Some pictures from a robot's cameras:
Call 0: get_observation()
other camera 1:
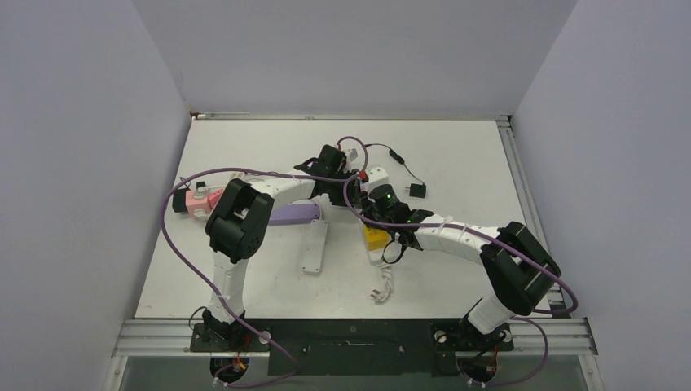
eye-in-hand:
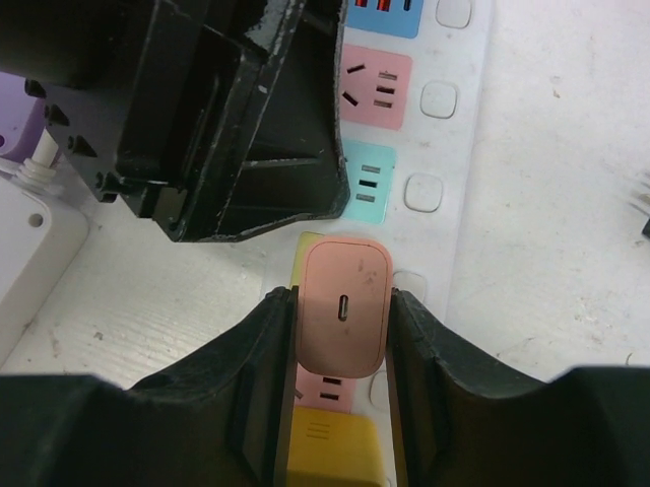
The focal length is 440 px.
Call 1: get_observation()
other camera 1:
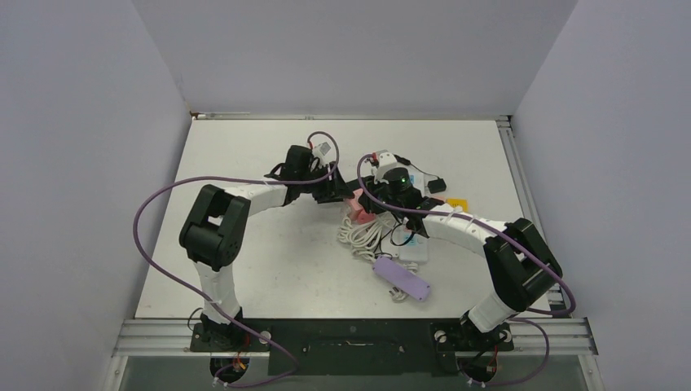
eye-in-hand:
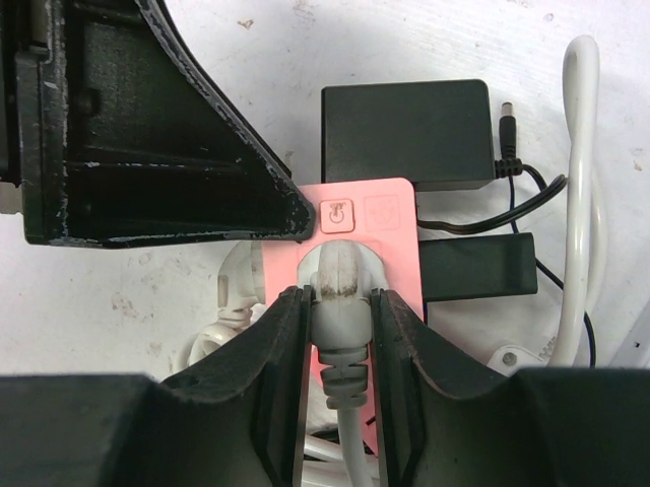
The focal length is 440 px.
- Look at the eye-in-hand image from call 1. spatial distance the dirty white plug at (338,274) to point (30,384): 11cm
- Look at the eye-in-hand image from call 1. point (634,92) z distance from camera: 21cm
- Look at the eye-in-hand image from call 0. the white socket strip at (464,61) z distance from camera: 19cm
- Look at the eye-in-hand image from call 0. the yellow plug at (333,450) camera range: 15cm
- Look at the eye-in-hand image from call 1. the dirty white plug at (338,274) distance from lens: 14cm
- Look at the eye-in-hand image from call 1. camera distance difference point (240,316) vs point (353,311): 6cm
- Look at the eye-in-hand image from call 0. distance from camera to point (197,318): 21cm
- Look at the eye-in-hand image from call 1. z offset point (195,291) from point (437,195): 4cm
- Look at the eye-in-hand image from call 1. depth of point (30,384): 3cm
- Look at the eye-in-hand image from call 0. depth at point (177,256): 22cm
